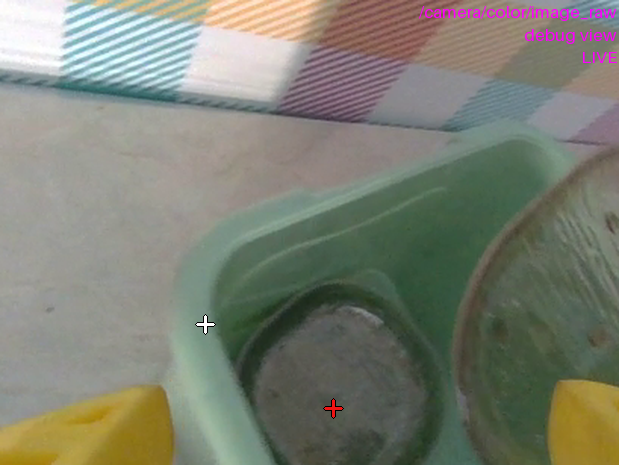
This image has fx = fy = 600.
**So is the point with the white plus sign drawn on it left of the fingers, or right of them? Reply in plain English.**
With respect to the fingers, the point with the white plus sign drawn on it is located on the left.

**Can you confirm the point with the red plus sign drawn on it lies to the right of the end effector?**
No

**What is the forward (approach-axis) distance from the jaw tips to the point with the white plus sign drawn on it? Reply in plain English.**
Along the tool axis, the point with the white plus sign drawn on it sits beyond the tool tip by 0.105 m.

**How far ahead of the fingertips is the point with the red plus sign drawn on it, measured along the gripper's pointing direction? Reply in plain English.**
Projected onto the approach axis, the distance from the fingertips to the point with the red plus sign drawn on it comes to 0.230 m.

